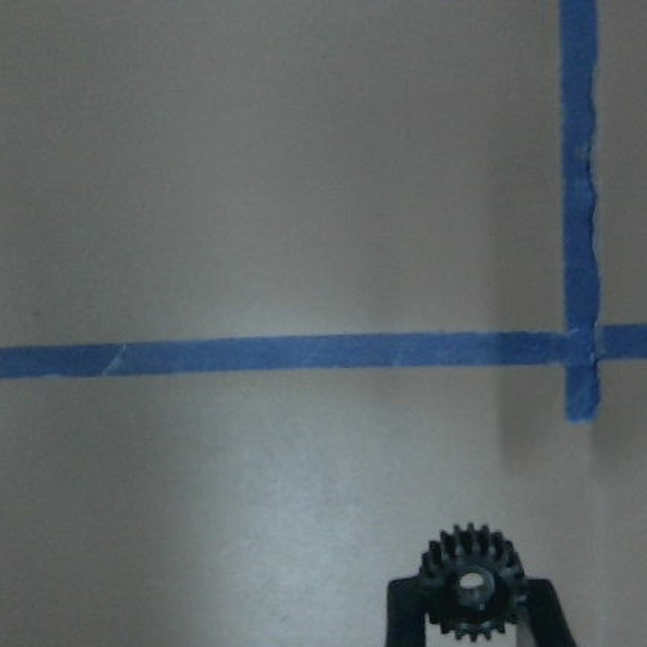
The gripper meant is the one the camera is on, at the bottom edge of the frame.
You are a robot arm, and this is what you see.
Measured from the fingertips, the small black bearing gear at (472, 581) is 0.9 cm away.
